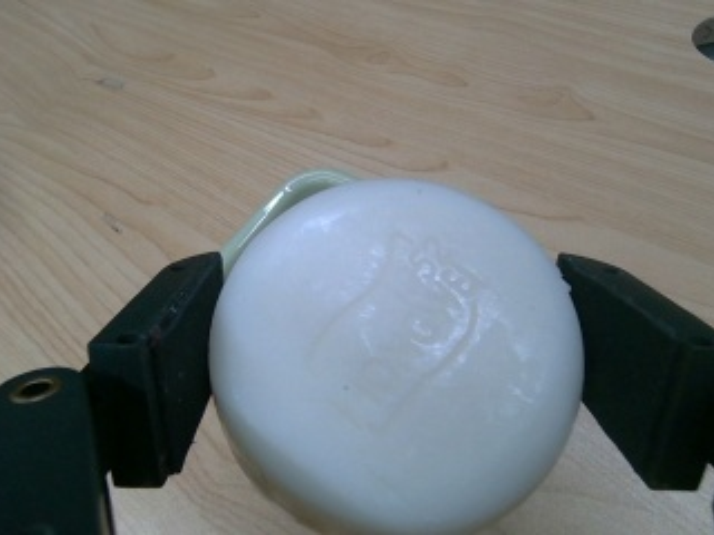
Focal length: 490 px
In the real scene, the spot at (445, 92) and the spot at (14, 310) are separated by 24 cm, point to point.
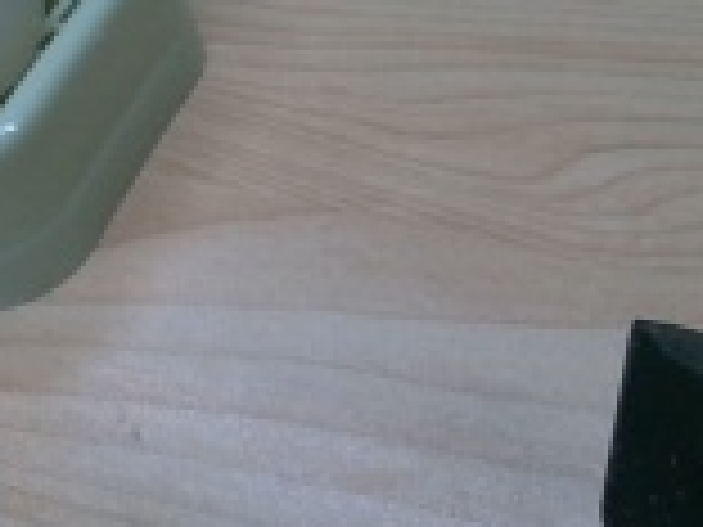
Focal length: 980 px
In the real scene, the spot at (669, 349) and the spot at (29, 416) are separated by 11 cm, point to point.
